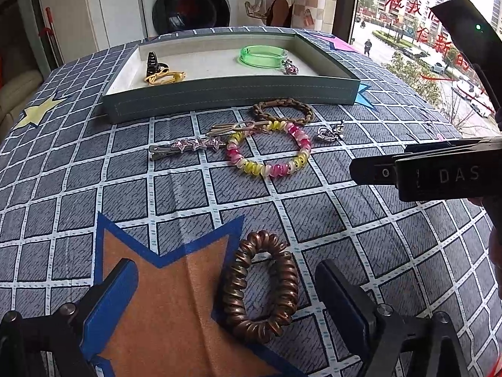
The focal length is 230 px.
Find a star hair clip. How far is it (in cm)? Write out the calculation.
Position in the image: (158, 152)
Opposite edges: (149, 152), (221, 140)
Size in pixels = √((221 − 149)² + (152 − 140)²) = 73 px
Actual size ≈ 6.1 cm
Depth = focal length × actual size ÷ size in pixels = 230 × 6.1 ÷ 73 = 19.2 cm
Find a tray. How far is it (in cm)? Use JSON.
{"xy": [218, 81], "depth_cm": 20.2}
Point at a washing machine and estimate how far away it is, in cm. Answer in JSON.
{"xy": [205, 5], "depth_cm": 96.9}
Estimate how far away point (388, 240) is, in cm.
13.4
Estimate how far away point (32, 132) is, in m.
0.23
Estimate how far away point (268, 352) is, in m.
0.10
